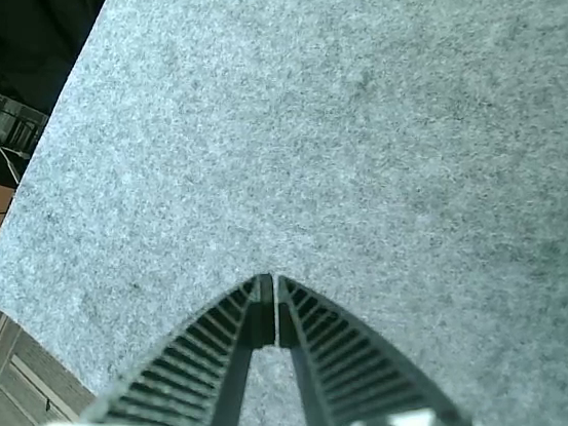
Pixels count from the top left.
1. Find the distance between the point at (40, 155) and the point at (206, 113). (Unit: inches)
6.4 inches
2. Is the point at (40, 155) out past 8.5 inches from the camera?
yes
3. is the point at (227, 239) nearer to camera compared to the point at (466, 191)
no
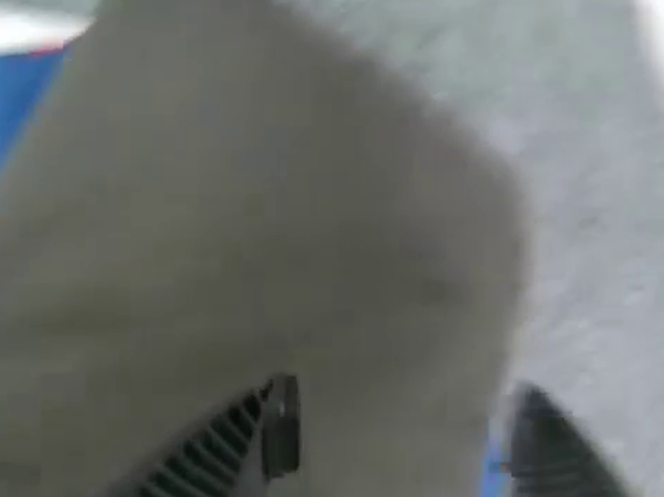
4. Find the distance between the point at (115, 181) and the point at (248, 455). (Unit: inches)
4.7 inches
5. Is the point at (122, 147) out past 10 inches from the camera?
no
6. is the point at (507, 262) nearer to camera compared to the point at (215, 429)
no
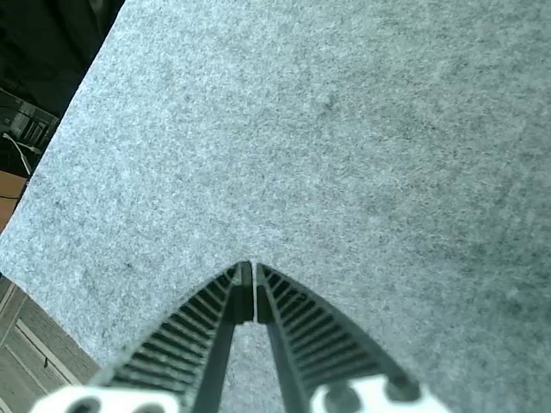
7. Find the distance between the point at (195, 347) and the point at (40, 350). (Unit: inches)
53.1 inches
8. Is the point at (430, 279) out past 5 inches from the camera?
yes
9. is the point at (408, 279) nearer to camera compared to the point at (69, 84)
yes
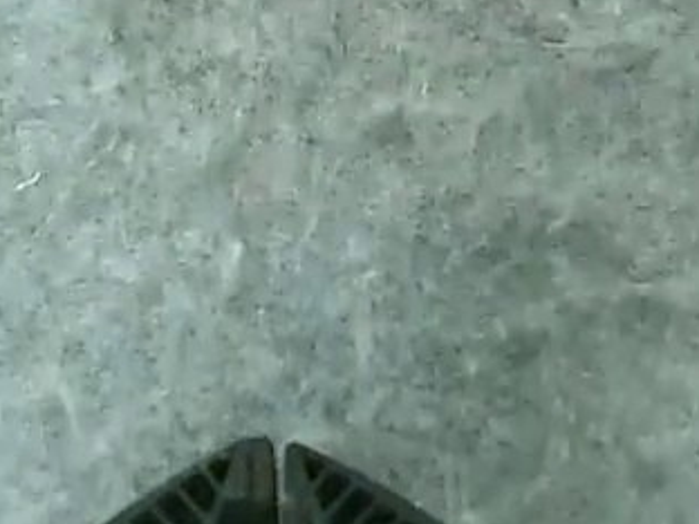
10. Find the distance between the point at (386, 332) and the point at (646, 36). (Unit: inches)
2.8 inches
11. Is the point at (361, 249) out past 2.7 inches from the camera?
yes
